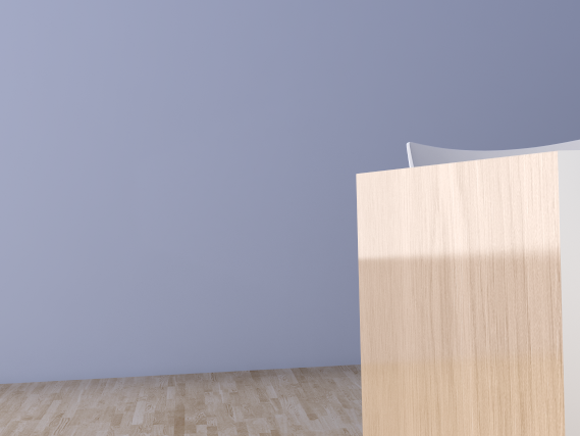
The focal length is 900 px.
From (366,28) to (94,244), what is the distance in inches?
52.8

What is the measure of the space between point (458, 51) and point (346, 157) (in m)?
0.62

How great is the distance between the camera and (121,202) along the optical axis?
344 cm

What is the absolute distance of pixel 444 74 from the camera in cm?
357

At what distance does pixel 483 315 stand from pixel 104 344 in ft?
8.54

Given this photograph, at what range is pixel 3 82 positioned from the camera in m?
3.38

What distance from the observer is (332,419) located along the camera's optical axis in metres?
2.73

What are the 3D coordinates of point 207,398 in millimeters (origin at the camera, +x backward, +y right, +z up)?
(-3058, -275, -602)

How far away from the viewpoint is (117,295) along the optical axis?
3.45 m

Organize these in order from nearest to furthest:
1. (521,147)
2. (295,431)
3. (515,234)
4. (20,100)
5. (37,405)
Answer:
1. (515,234)
2. (295,431)
3. (37,405)
4. (20,100)
5. (521,147)

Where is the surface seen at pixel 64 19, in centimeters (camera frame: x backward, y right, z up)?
(-340, -84, 74)

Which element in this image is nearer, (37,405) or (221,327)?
(37,405)

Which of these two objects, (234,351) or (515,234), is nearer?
(515,234)

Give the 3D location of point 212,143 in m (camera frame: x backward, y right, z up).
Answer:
(-3.47, -0.30, 0.29)

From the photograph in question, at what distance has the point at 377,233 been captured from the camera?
63.7 inches

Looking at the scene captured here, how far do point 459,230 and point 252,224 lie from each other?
7.88ft

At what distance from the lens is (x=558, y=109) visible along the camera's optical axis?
3.62m

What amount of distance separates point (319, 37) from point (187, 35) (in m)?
0.51

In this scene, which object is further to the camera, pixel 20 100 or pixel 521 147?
pixel 521 147

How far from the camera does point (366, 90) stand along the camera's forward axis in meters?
3.53

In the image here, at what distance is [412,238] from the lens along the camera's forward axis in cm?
137

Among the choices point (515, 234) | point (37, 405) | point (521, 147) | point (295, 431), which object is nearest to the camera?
point (515, 234)

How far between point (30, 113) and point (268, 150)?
0.90m
